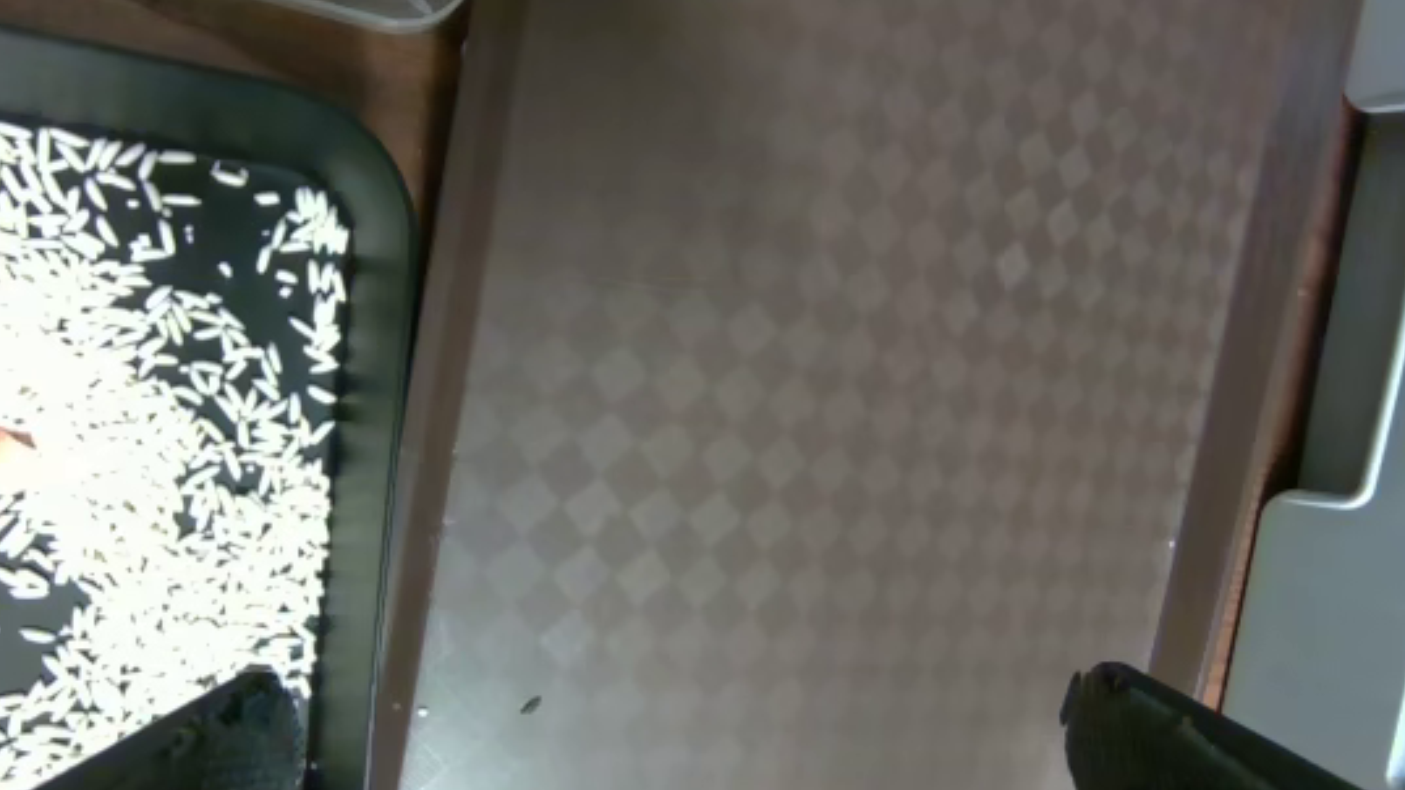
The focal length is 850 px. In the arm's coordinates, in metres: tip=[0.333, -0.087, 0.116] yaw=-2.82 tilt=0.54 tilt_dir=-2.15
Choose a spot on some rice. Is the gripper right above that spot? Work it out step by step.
Rice: pixel (69, 388)
Spot straight below the gripper: (453, 491)
Gap right in the image ≈ -0.076 m
Gap up in the image ≈ 0.027 m
Image right, in the arm's axes = (cos(yaw), sin(yaw)) = (cos(-2.82), sin(-2.82)) = (-0.949, -0.316)
Image up, in the arm's axes = (-sin(yaw), cos(yaw)) = (0.316, -0.949)
Move = gap right × image right + gap up × image up = -0.076 × (-0.949, -0.316) + 0.027 × (0.316, -0.949) = (0.081, -0.002) m
New position = tip + move = (0.333, -0.087) + (0.081, -0.002) = (0.414, -0.089) m
Distance to move = √(0.081² + (-0.002)²) = 0.081 m
Lined up (within 0.02 m)? 0.081 ≥ 0.02, so no
